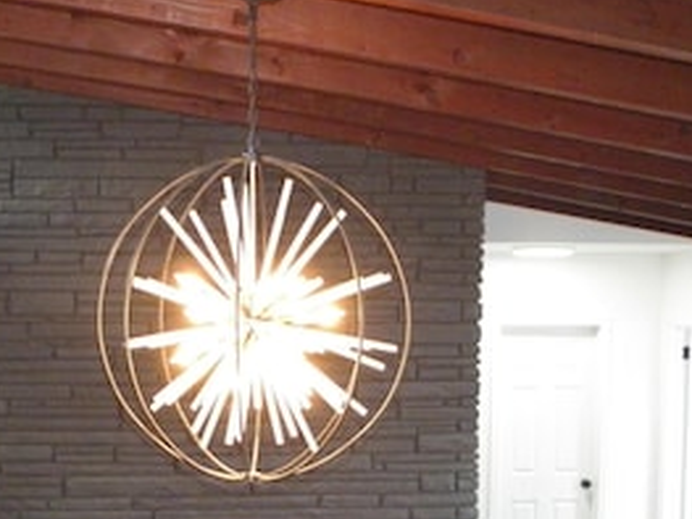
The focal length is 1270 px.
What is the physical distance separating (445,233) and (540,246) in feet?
4.24

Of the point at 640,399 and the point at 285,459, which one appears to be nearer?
the point at 285,459

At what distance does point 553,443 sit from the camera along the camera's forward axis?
25.3 feet

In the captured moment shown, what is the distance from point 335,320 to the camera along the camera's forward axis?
2.64 m

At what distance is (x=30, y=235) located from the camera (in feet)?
18.1

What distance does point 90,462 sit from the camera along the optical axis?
553 cm

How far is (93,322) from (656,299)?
3764mm

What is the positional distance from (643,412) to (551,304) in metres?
0.87

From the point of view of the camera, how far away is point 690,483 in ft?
24.6

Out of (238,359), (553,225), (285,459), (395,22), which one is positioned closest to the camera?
(238,359)

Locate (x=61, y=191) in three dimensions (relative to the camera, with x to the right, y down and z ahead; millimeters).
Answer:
(-1252, -302, 5545)

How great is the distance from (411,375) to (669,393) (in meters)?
2.50

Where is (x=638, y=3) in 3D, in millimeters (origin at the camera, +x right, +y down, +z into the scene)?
(650, -567, 3006)

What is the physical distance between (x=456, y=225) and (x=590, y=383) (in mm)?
2344

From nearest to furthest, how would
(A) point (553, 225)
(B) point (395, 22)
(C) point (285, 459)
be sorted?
(B) point (395, 22) → (C) point (285, 459) → (A) point (553, 225)

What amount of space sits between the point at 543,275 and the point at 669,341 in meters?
0.85

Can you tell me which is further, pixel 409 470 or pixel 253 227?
pixel 409 470

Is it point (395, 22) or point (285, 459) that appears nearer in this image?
point (395, 22)

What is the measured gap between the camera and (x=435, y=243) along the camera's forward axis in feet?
19.1

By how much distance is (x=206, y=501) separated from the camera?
221 inches

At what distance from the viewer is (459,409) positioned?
5.84 m

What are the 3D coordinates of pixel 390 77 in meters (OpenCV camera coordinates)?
(0.14, -0.58, 4.18)

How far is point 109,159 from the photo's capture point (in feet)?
18.3
